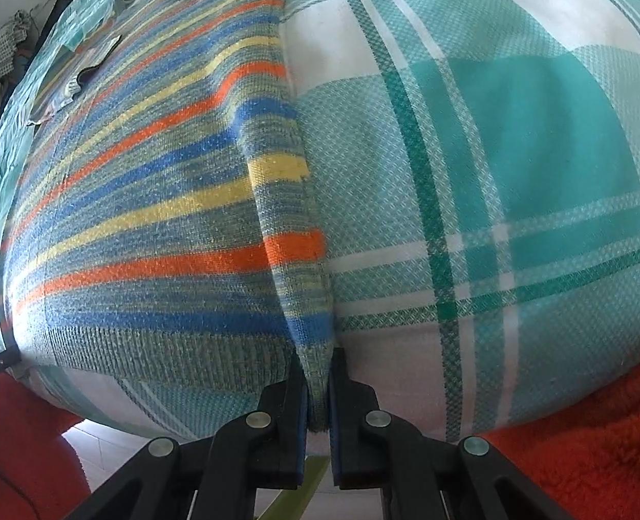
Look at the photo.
[request] What's the distance from my viewpoint to the point at x=136, y=421, in mm? Just the number.
[reply] 136
[request] Please report the distance between the lens and the point at x=462, y=116. (in mm) Just the number.
[reply] 95
[request] camera to the point at x=289, y=333 distance pls
(in mm) Just the number.
[reply] 102
[request] what's the real distance the point at x=423, y=129 to the point at x=231, y=431
(in mm) Just the number.
[reply] 109
[request] Camera distance of the point at x=231, y=431, in mm? Just the number.
[reply] 66
[request] Out of the point at x=130, y=258 and the point at x=493, y=356, which is closer in?
[reply] point at x=493, y=356
